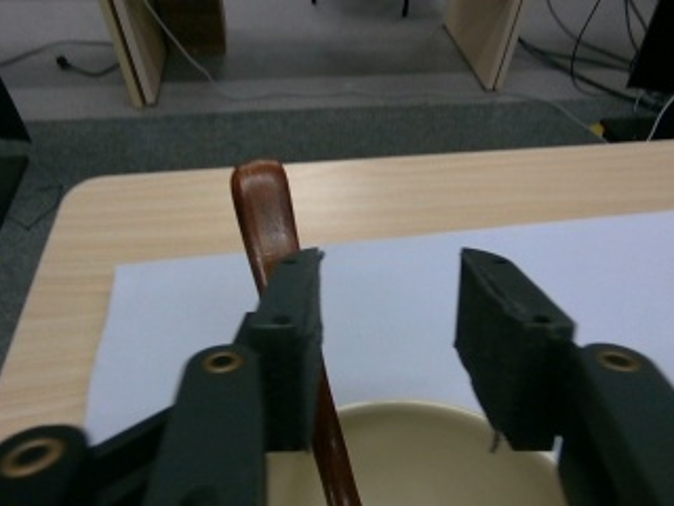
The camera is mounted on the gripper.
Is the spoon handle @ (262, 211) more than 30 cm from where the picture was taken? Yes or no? No.
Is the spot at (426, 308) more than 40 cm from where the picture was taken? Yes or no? No.
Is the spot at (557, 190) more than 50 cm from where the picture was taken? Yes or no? No.
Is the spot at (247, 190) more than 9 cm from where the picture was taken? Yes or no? Yes.
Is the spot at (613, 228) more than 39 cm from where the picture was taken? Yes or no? No.
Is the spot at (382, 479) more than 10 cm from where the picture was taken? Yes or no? Yes.
